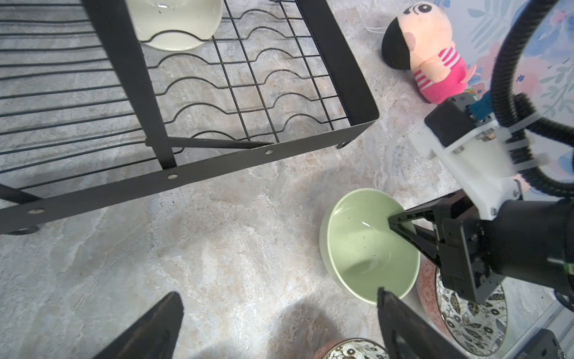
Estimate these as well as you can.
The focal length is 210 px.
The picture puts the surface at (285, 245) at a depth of 25.6 cm.
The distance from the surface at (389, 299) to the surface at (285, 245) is 17.6 cm.
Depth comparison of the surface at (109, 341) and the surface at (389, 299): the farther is the surface at (109, 341).
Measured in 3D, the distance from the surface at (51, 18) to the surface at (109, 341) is 34.3 cm.
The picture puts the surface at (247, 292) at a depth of 22.8 cm.
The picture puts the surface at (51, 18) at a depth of 23.8 cm.
